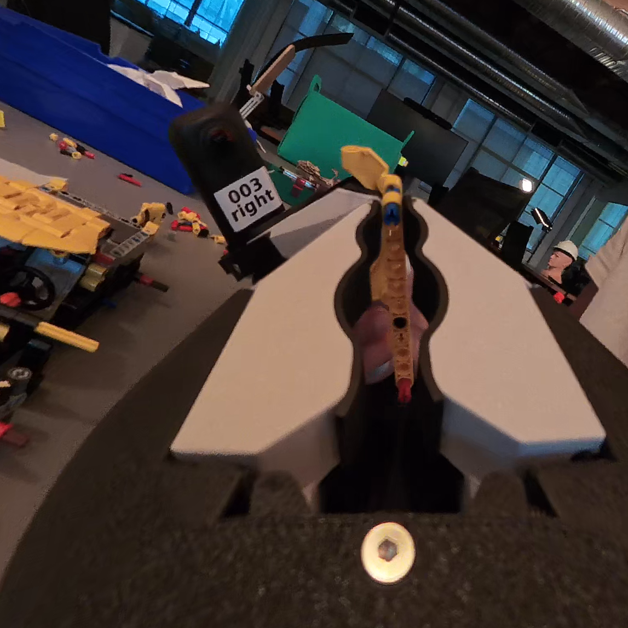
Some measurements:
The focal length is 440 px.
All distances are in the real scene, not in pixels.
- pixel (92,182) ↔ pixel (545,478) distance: 0.530 metres
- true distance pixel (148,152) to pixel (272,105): 4.130 metres
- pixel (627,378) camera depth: 0.069 metres
